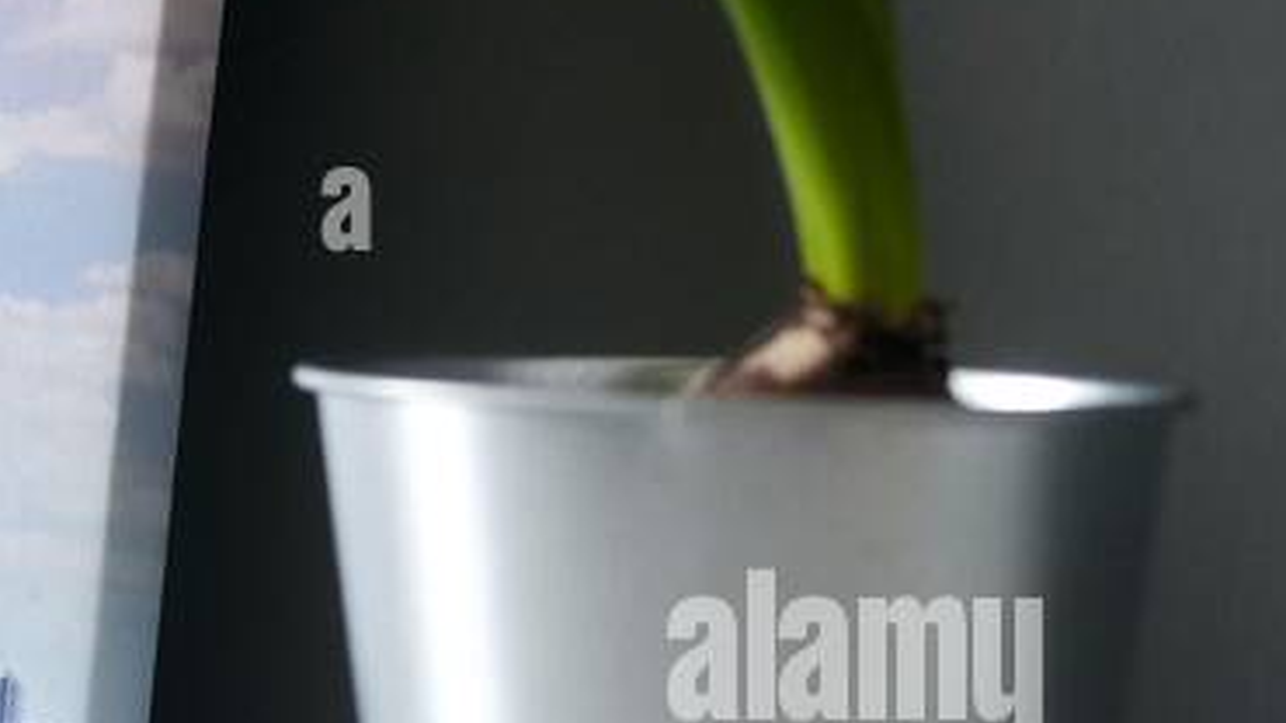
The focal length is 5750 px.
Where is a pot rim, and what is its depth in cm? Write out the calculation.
Location: (679, 391)
Opposite edges: (293, 380), (1190, 397)
Size in pixels = √((1190 − 293)² + (397 − 380)²) = 897 px
Actual size ≈ 12.6 cm
Distance = focal length × actual size ÷ size in pixels = 5750 × 12.6 ÷ 897 = 80.8 cm
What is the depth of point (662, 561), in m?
0.73
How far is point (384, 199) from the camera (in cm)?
90.2
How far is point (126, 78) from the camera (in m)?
0.88
